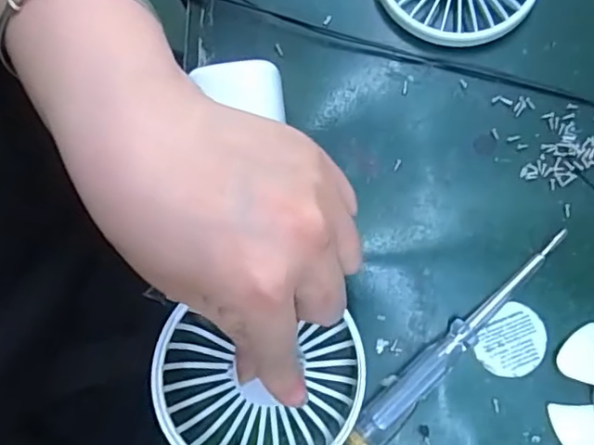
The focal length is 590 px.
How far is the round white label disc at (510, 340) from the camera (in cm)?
27.8
